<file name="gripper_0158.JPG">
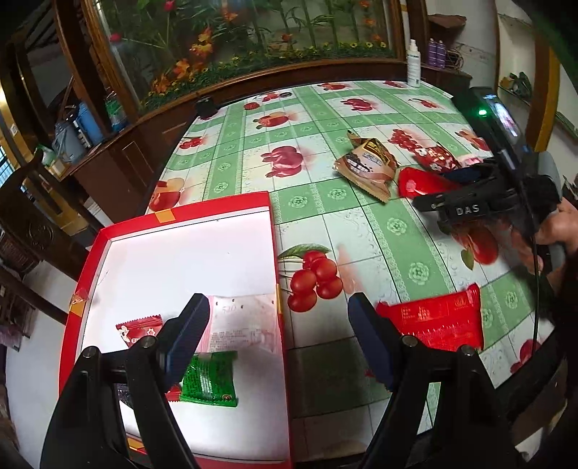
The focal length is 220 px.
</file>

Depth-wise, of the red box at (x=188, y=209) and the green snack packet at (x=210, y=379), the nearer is the green snack packet.
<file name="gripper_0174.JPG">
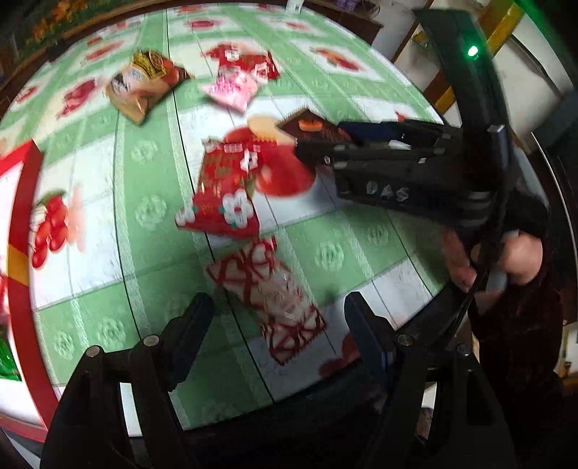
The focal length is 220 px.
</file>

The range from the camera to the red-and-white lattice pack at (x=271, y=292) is 4.7 in.
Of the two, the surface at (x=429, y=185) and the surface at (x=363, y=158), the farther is the surface at (x=363, y=158).
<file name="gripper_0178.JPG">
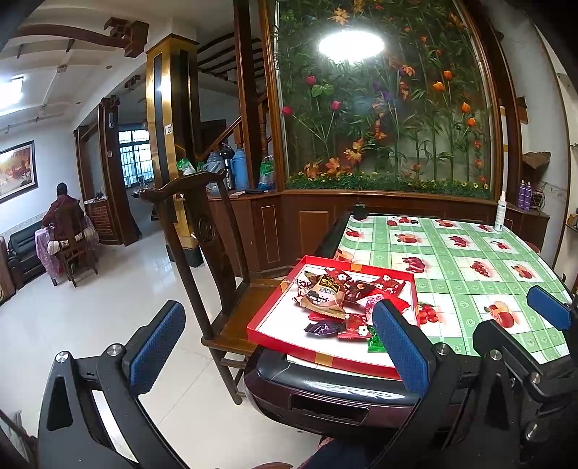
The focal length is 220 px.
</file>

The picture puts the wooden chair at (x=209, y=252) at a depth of 28.7 in.
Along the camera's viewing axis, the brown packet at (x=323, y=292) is 13.7 in out.
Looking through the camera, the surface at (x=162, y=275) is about 84.0 in away.
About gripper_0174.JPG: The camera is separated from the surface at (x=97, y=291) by 4.1 in.
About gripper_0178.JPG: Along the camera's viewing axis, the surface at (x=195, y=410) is 31.2 in out.
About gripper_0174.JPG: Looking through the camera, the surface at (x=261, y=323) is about 4.8 in away.
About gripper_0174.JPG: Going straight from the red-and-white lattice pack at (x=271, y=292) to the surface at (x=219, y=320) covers 1.4 in.
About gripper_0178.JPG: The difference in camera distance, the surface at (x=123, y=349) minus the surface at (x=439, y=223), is -27.0 in.
